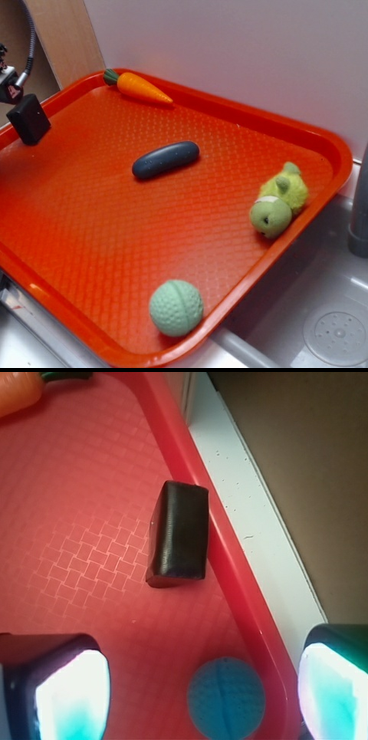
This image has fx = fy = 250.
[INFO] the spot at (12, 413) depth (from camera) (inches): 6
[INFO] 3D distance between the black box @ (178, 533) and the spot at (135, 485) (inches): 3
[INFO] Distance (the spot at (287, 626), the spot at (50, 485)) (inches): 7
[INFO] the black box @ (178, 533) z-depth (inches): 4
